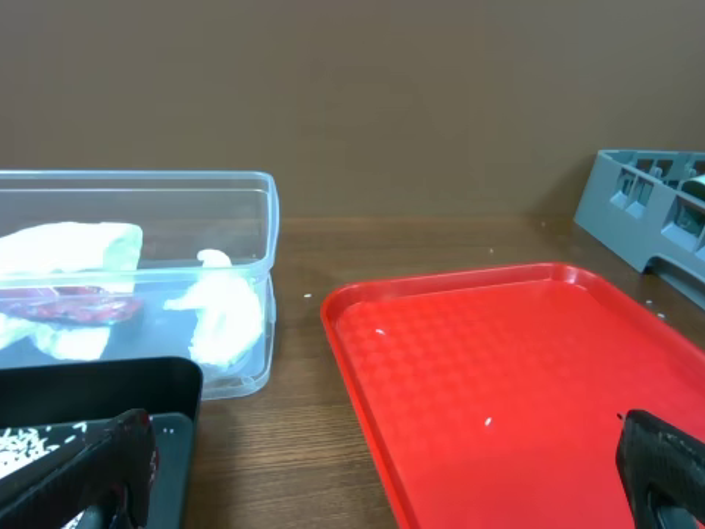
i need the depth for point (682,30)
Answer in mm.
About 562 mm.
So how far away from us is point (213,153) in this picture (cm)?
About 57.3 cm.
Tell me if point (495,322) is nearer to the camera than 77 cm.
Yes.
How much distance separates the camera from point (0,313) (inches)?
About 13.2 in.
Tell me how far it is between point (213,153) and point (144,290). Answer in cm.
About 31.7 cm.
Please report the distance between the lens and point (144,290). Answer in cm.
About 29.4 cm.
